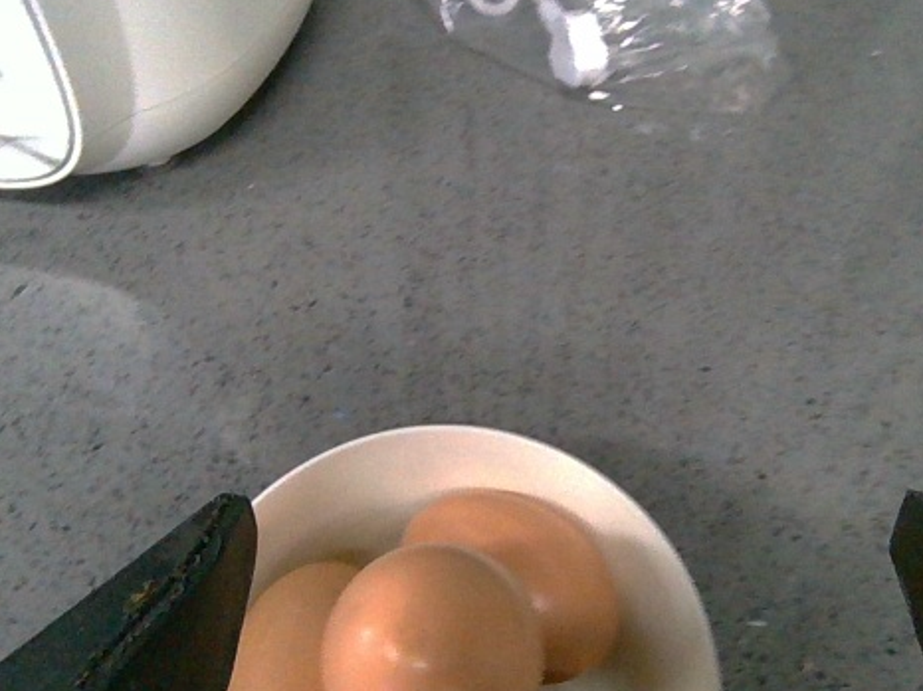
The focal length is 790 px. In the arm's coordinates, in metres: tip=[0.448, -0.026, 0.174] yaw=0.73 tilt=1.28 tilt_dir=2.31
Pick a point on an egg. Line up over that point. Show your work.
Egg: pixel (432, 636)
Where the gripper would land: (535, 681)
Error right in the picture: about -0.018 m
Error up in the picture: about 0.003 m
Picture right, in the arm's axes = (cos(yaw), sin(yaw)) = (cos(0.73), sin(0.73)) = (0.745, 0.667)
Picture up, in the arm's axes = (-sin(yaw), cos(yaw)) = (-0.667, 0.745)
Move = error right * picture right + error up * picture up = -0.018 * (0.745, 0.667) + 0.003 * (-0.667, 0.745) = (-0.015, -0.010) m
Target = tip + move = (0.448, -0.026) + (-0.015, -0.010) = (0.433, -0.036) m
Distance to move = sqrt((-0.015)^2 + (-0.010)^2) = 0.018 m
Lined up already (within 0.02 m)? 0.018 < 0.02, so yes
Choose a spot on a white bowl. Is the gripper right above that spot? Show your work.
White bowl: pixel (347, 503)
Where the gripper would land: (535, 681)
Error right in the picture: about -0.045 m
Error up in the picture: about 0.053 m
Picture right, in the arm's axes = (cos(yaw), sin(yaw)) = (cos(0.73), sin(0.73)) = (0.745, 0.667)
Picture up, in the arm's axes = (-sin(yaw), cos(yaw)) = (-0.667, 0.745)
Move = error right * picture right + error up * picture up = -0.045 * (0.745, 0.667) + 0.053 * (-0.667, 0.745) = (-0.069, 0.009) m
Target = tip + move = (0.448, -0.026) + (-0.069, 0.009) = (0.379, -0.017) m
Distance to move = sqrt((-0.069)^2 + 0.009^2) = 0.070 m
Lined up (within 0.02 m)? 0.070 >= 0.02, so no
